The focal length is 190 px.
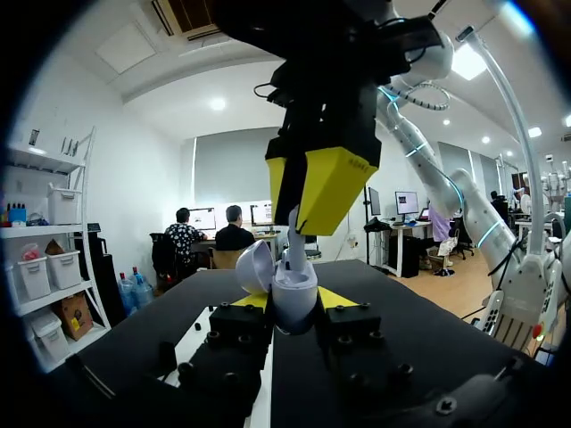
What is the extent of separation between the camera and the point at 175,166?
2.738m

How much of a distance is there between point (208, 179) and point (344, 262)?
2865mm

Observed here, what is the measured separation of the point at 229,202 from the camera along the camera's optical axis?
9.550 feet

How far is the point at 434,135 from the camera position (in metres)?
2.897

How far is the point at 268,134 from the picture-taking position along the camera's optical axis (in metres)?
2.971

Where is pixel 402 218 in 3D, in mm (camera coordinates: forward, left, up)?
(2482, -1623, -20)

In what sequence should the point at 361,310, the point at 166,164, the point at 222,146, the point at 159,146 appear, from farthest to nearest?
the point at 222,146 > the point at 166,164 > the point at 159,146 > the point at 361,310

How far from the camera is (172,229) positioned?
194.2 centimetres

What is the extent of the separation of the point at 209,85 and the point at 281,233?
219.9 centimetres

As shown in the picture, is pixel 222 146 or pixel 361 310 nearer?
pixel 361 310

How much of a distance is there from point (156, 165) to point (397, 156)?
401.7 centimetres

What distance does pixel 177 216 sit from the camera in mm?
2066

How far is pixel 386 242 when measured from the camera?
2.561 meters

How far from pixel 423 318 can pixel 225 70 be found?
2249 mm

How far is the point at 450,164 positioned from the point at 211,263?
15.962 ft

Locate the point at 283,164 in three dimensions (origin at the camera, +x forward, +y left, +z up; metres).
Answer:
(0.092, 0.006, 0.027)

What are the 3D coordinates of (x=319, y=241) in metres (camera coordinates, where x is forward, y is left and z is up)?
(2.954, -0.407, -0.375)

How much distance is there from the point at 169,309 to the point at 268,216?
2.415m

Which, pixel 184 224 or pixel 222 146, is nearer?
pixel 184 224

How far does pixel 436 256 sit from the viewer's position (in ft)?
7.022

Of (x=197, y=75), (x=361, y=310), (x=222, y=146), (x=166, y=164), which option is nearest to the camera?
(x=361, y=310)

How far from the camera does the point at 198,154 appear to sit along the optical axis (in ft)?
9.574

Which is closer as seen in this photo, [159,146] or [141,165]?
[141,165]
